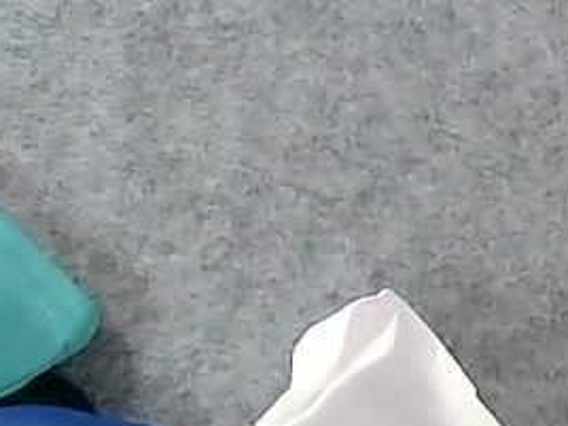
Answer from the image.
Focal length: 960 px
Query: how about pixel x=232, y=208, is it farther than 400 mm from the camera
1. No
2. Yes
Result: 1.
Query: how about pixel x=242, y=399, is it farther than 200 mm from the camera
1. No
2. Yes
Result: 2.
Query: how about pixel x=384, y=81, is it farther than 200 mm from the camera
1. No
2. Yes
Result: 2.
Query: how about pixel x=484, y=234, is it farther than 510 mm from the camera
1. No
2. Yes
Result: 1.
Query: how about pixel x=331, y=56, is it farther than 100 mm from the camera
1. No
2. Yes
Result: 2.
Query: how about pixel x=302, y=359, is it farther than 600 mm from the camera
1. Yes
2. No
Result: 2.
